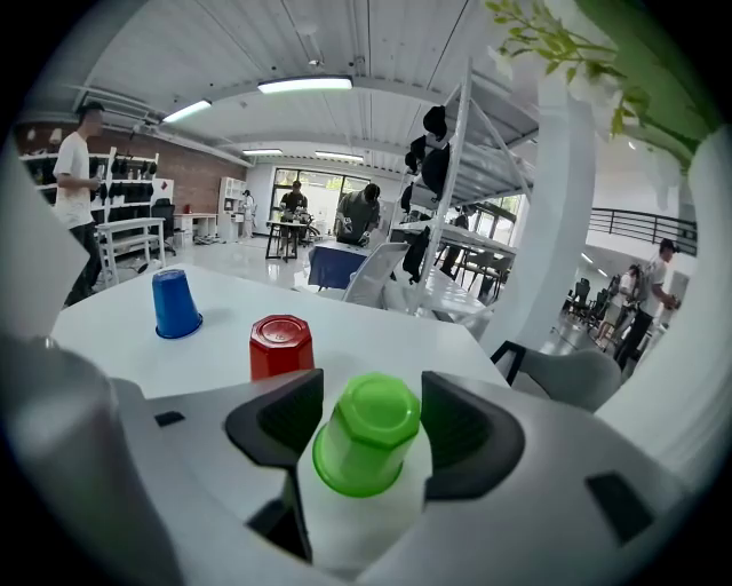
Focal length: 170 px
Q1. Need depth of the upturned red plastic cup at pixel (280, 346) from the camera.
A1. 107 mm

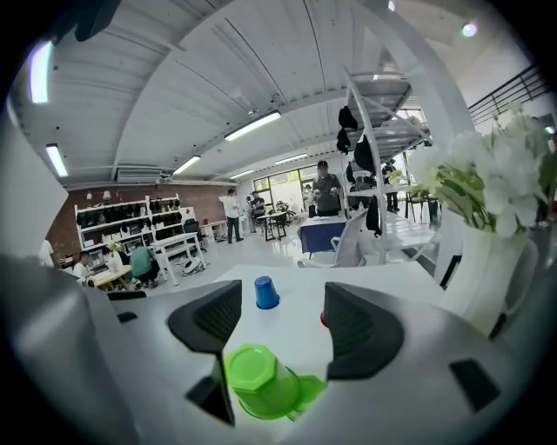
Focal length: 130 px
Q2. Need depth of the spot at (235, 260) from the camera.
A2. 2765 mm

